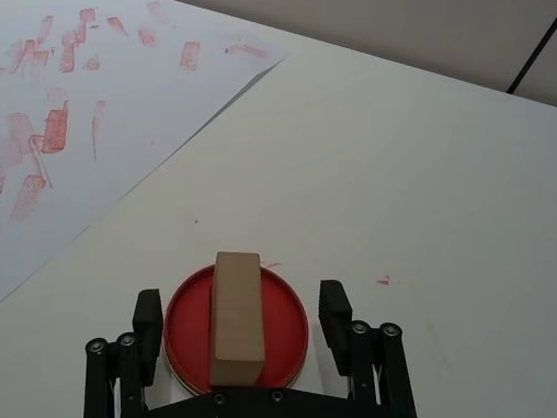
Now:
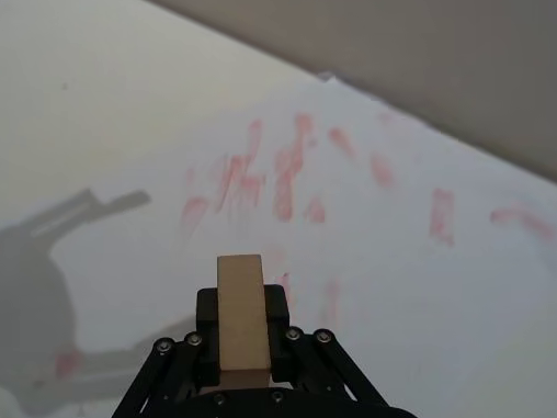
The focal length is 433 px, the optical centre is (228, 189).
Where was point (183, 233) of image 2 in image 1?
out of view
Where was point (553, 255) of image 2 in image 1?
[267, 68]
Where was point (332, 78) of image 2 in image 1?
out of view
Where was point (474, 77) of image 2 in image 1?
out of view
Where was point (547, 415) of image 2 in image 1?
[246, 150]
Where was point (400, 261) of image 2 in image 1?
[155, 85]
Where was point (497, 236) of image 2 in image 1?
[229, 63]
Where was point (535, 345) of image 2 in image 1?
[245, 117]
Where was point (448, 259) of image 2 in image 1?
[191, 79]
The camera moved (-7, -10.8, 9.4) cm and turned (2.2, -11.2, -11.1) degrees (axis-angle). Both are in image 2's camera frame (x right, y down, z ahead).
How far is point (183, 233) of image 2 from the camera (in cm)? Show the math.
Same point in image 1: out of view, so can't triangulate
Estimated depth ≈ 23.7 cm
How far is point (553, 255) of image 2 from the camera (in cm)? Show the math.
Same point in image 1: (267, 68)
Lens distortion: small
Without the rotation = (267, 68) rotated by (-2.2, 11.2, 11.1) degrees = (376, 99)
Parallax in x = 376 − 553 = -177 px
Pixels from centre = 376 − 228 = 148 px
Depth = (focal length × move right − pixels from centre × move ahead) ÷ parallax = (433 × (-7) − 148 × 9.4) ÷ (-177) = (-3031 − 1391.2) ÷ (-177) = -4422.2 ÷ (-177) = 25.0 cm
